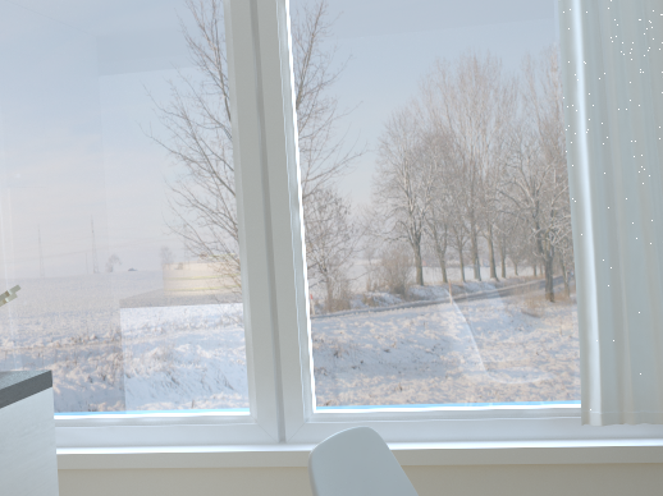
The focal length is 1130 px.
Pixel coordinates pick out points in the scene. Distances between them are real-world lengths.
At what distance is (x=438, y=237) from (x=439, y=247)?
0.11 feet

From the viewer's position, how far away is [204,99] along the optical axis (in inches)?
146

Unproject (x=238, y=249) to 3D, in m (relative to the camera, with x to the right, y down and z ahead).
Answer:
(-0.31, 0.01, 3.72)

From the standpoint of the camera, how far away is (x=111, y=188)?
3778 mm

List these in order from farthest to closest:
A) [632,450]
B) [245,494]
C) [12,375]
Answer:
[245,494]
[632,450]
[12,375]

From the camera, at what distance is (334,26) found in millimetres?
3647

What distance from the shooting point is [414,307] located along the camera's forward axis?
3.65 m

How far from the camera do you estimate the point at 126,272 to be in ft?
12.4

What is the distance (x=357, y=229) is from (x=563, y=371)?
0.76 meters

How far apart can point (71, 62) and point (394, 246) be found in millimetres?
1262

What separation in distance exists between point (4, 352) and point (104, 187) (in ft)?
2.21

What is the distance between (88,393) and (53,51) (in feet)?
3.85

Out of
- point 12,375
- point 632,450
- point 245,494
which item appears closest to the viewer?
point 12,375

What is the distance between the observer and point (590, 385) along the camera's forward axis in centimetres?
343

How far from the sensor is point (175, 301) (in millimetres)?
3761

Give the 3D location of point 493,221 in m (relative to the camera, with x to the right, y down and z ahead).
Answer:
(0.50, -0.08, 3.60)

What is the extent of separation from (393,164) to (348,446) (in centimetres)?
175

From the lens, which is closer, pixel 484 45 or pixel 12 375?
pixel 12 375

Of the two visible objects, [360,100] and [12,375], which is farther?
[360,100]

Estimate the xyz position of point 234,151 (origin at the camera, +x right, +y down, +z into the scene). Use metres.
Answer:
(-0.32, -0.32, 3.70)

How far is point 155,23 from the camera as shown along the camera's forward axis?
3.73 metres

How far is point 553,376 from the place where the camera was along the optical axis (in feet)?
11.8

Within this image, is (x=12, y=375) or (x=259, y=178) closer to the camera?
(x=12, y=375)
